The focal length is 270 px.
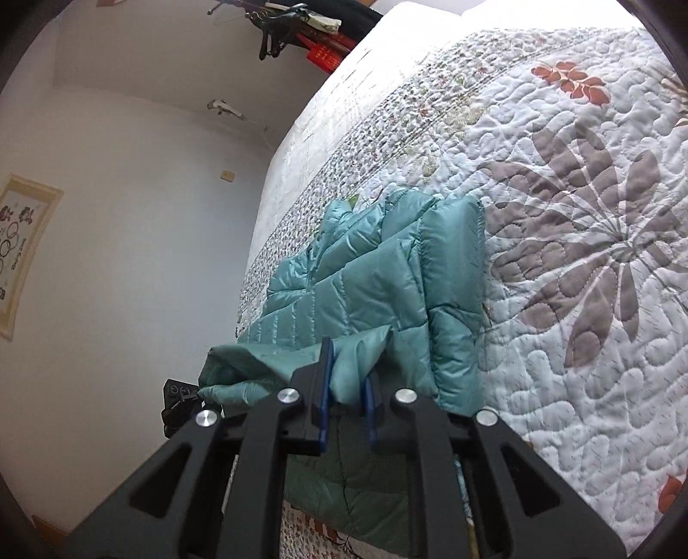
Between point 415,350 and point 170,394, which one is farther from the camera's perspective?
point 170,394

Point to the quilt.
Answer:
[580, 214]

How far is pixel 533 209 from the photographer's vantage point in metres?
0.149

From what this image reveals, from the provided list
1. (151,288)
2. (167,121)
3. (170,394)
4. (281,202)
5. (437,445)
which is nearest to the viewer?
(437,445)

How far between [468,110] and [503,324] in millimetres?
224

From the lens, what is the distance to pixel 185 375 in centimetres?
107.1

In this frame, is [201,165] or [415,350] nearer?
[415,350]

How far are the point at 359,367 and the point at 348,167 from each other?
380mm

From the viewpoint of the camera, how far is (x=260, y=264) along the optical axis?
0.712 m

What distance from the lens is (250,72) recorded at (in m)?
1.291

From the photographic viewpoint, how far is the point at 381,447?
0.216 feet

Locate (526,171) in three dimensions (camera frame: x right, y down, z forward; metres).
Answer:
(0.141, -0.085, 0.156)

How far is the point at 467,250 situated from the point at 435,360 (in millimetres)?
70

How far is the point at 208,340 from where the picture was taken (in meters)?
1.209

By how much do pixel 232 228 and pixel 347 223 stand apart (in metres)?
1.400

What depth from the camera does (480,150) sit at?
0.199 meters

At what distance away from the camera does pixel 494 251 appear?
0.173 m

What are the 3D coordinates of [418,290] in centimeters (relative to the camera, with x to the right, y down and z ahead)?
(4.6, 0.5, 15.9)
